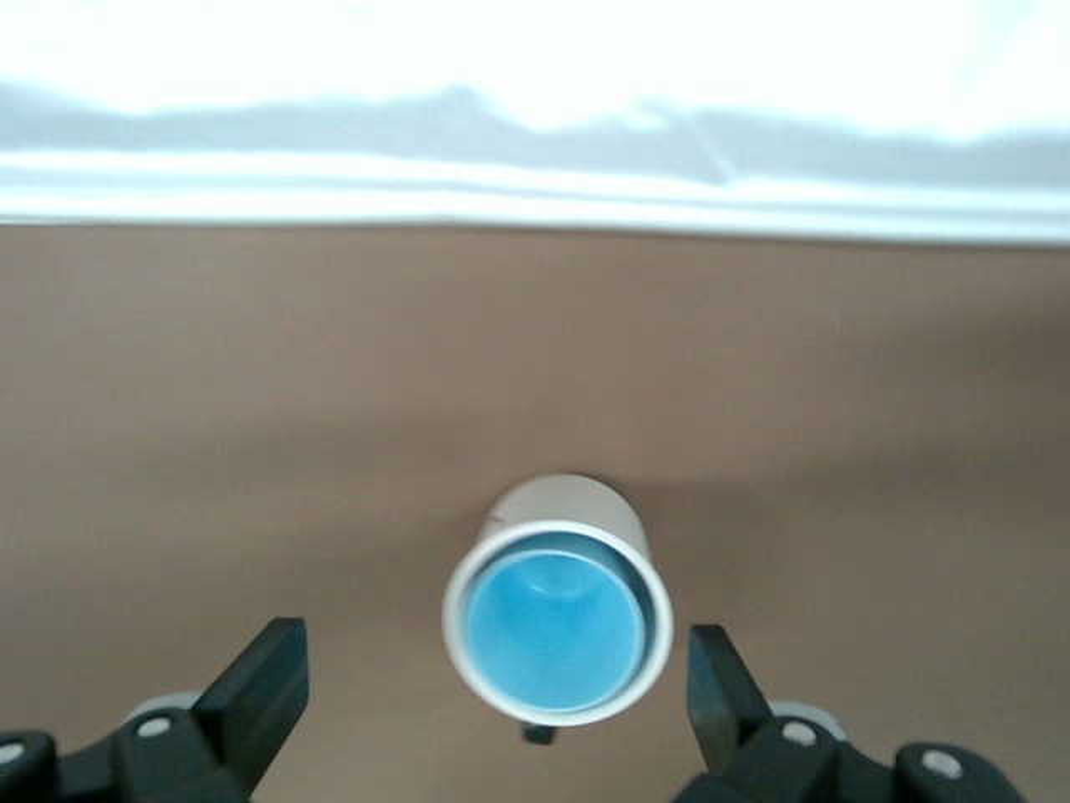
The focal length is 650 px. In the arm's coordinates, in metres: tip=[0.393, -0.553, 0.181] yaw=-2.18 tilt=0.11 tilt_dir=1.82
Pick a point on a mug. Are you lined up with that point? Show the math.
Mug: pixel (562, 504)
Where the gripper would land: (532, 520)
Offset right in the picture ≈ 0.012 m
Offset up in the picture ≈ 0.001 m
Picture right, in the arm's axes = (cos(yaw), sin(yaw)) = (cos(-2.18), sin(-2.18)) = (-0.572, -0.820)
Picture up, in the arm's axes = (-sin(yaw), cos(yaw)) = (0.820, -0.572)
Move = offset right × picture right + offset up × picture up = 0.012 × (-0.572, -0.820) + 0.001 × (0.820, -0.572) = (-0.006, -0.010) m
New position = tip + move = (0.393, -0.553) + (-0.006, -0.010) = (0.387, -0.563) m
Length of the move = √((-0.006)² + (-0.010)²) = 0.012 m
Lined up (within 0.02 m)? 0.012 < 0.02, so yes
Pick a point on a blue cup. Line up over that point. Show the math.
Blue cup: pixel (555, 633)
Where the gripper would land: (532, 520)
Offset right in the picture ≈ 0.007 m
Offset up in the picture ≈ -0.061 m
Picture right, in the arm's axes = (cos(yaw), sin(yaw)) = (cos(-2.18), sin(-2.18)) = (-0.572, -0.820)
Picture up, in the arm's axes = (-sin(yaw), cos(yaw)) = (0.820, -0.572)
Move = offset right × picture right + offset up × picture up = 0.007 × (-0.572, -0.820) + (-0.061) × (0.820, -0.572) = (-0.054, 0.029) m
New position = tip + move = (0.393, -0.553) + (-0.054, 0.029) = (0.339, -0.524) m
Length of the move = √((-0.054)² + 0.029²) = 0.061 m
Lined up already (within 0.02 m)? 0.061 ≥ 0.02, so no
